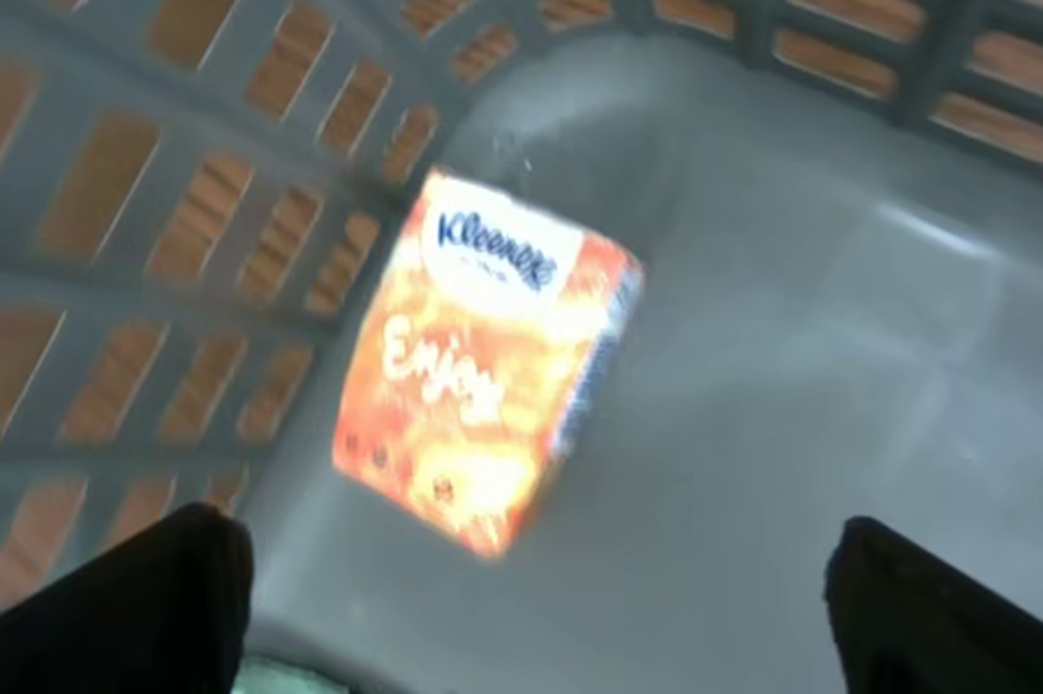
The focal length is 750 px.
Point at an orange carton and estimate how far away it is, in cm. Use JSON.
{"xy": [507, 292], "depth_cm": 17.1}
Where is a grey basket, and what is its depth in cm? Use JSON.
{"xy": [33, 47], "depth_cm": 10.5}
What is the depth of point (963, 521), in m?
0.16
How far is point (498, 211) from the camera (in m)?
0.17
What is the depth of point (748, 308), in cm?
18.6
